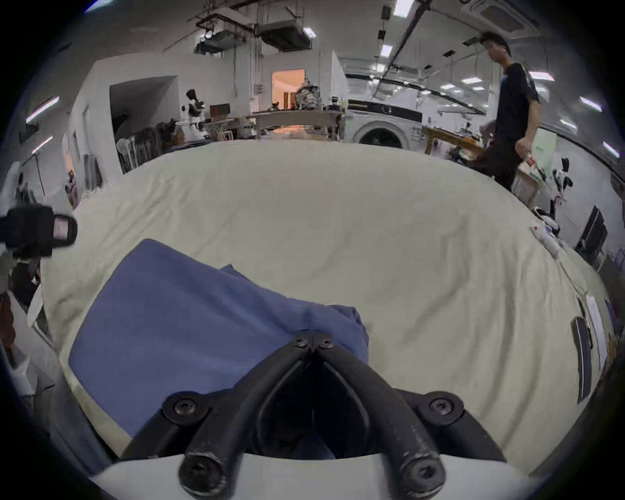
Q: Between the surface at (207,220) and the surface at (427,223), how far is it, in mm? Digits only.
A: 339
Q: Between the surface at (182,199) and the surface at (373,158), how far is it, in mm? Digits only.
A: 571
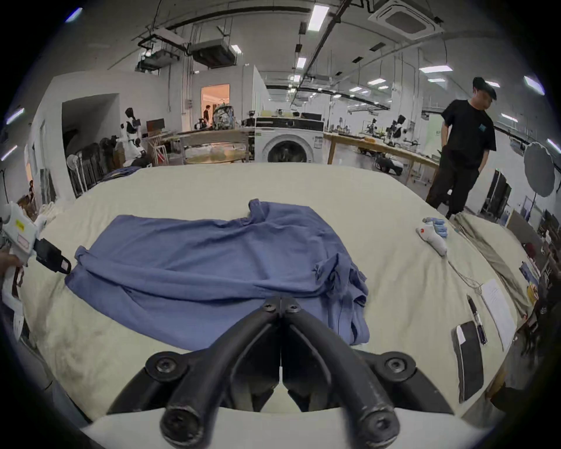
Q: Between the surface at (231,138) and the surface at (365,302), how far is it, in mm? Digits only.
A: 1641
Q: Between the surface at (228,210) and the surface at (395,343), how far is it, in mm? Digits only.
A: 478
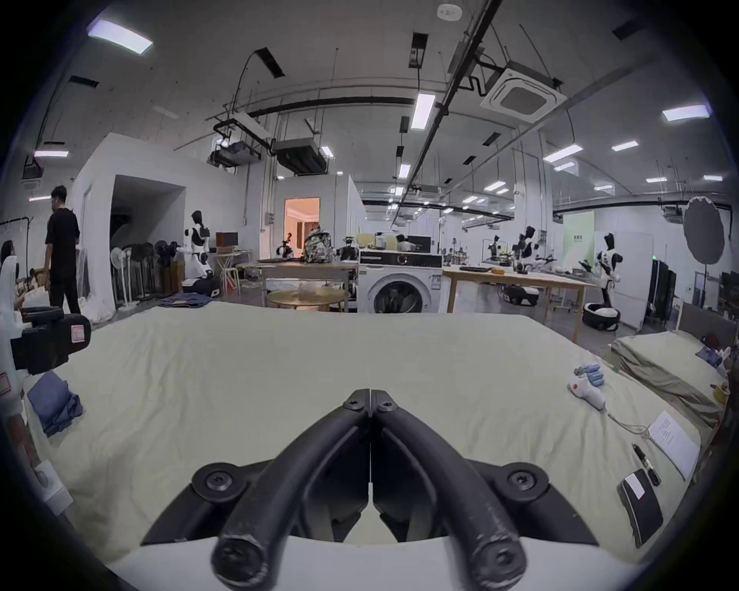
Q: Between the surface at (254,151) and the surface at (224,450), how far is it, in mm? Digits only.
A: 6633
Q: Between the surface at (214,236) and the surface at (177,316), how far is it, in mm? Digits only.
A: 5229
